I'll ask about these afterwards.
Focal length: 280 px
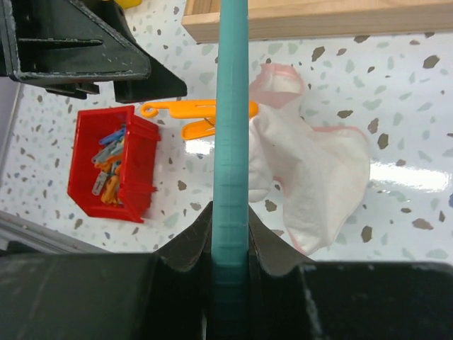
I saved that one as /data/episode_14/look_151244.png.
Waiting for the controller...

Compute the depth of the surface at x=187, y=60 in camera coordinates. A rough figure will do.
about 19 in
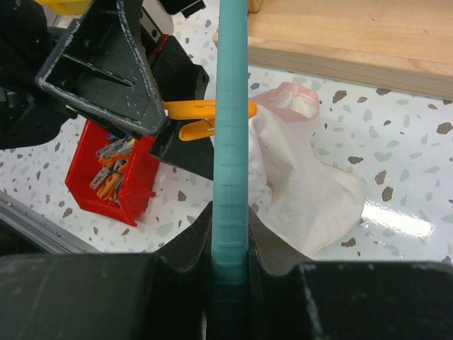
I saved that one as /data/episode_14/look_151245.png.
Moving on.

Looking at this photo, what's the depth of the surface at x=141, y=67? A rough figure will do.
about 6 in
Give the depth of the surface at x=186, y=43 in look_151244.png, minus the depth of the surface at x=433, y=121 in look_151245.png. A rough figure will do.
5 in
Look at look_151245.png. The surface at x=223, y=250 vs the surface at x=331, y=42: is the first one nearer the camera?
yes
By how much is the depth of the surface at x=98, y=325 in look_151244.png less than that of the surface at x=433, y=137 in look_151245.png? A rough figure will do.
13 in
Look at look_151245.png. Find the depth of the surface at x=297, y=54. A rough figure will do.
about 16 in
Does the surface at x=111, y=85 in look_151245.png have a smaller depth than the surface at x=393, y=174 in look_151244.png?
yes
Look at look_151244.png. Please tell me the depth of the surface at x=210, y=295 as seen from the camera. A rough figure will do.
about 3 in
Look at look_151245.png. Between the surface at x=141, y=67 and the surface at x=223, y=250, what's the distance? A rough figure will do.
about 5 in
